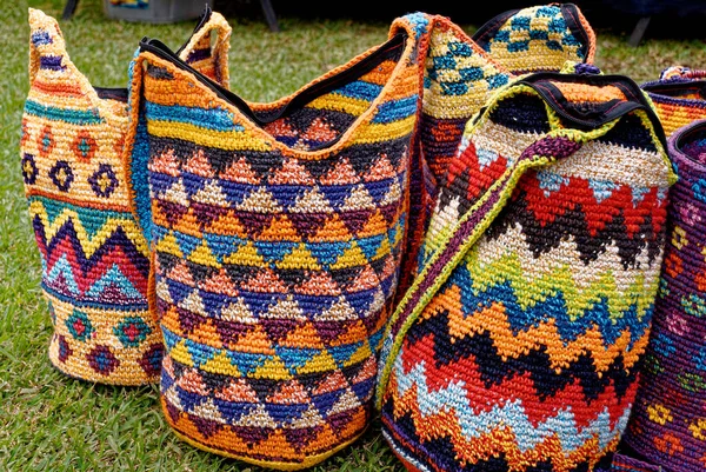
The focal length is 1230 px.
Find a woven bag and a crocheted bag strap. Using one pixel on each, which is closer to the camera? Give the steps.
Woven bag: pixel (91, 213), depth ≈ 118.8 cm
Crocheted bag strap: pixel (511, 177), depth ≈ 102.6 cm
Depths: 102.6 < 118.8
Closer: crocheted bag strap
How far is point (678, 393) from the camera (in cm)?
107.7
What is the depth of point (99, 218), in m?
1.186
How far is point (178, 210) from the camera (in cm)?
109.3
